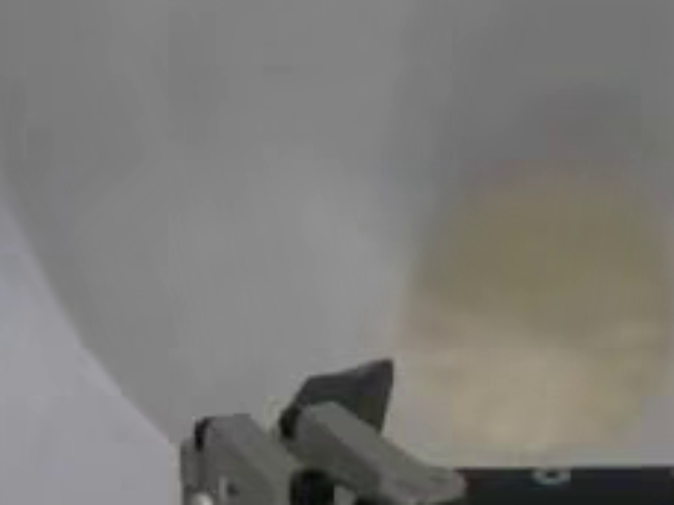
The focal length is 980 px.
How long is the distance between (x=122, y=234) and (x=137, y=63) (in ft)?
0.151

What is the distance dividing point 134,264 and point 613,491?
0.163 m

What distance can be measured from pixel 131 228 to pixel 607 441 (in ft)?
0.503

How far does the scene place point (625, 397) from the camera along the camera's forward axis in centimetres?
29.8

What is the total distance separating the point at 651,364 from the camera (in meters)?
0.296

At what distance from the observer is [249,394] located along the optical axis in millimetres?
295

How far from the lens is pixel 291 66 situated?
0.908ft

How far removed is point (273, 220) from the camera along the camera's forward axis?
28.6cm

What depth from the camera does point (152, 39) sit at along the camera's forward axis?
27.2cm

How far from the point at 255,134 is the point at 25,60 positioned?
59mm

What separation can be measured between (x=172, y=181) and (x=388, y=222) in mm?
60

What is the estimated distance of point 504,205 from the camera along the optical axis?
28.5cm

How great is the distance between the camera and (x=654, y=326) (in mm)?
293

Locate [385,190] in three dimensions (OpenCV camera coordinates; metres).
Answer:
(0.015, -0.018, 0.284)

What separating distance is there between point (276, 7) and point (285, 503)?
0.517ft

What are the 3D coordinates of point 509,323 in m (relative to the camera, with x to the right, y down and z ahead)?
(0.052, 0.021, 0.293)

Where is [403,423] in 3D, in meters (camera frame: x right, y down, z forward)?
(0.021, 0.050, 0.300)

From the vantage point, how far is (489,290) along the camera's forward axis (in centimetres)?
29.1
